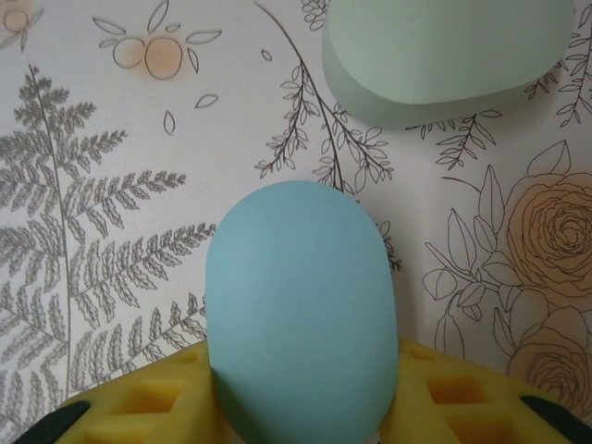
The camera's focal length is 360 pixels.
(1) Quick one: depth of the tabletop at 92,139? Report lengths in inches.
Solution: 4.0 in.
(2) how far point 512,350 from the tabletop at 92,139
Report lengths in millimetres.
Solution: 133 mm.
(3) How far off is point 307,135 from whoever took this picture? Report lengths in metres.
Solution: 0.104 m.
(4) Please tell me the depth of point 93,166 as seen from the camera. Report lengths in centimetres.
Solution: 10.0 cm.
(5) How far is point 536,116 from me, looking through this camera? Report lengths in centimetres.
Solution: 10.7 cm.
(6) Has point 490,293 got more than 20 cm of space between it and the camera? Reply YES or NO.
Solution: NO.
